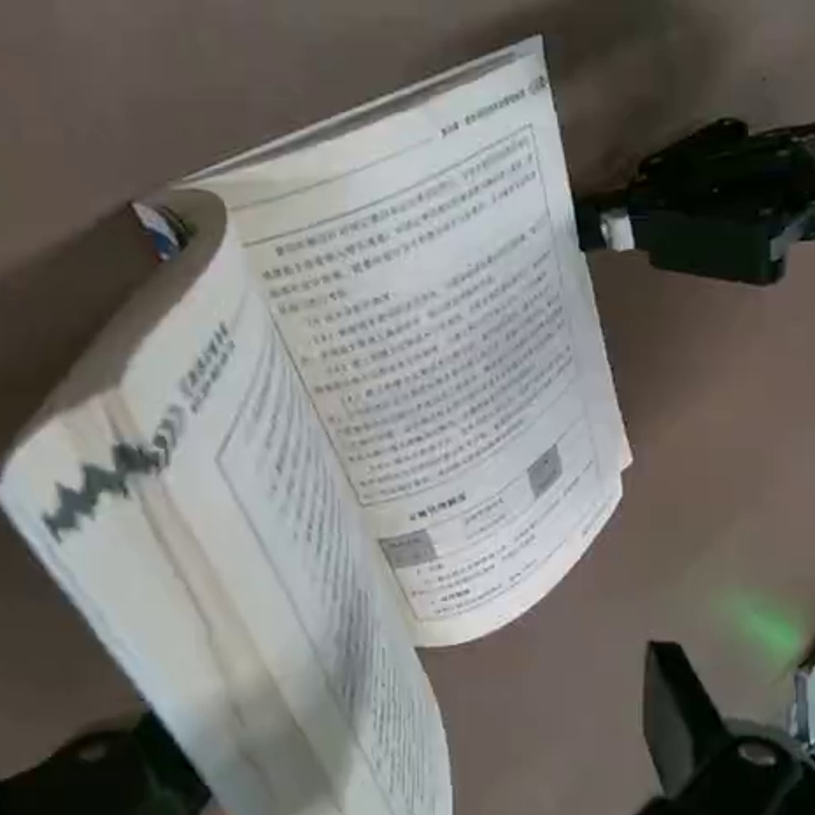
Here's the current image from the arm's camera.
left/right + up/down from the gripper's centerline to the book @ (293, 524)
I need it in mm.
Answer:
41 left and 25 up
How far ahead, along the approach direction, is the book @ (293, 524) from the gripper fingers? I need it in mm.
Answer:
16
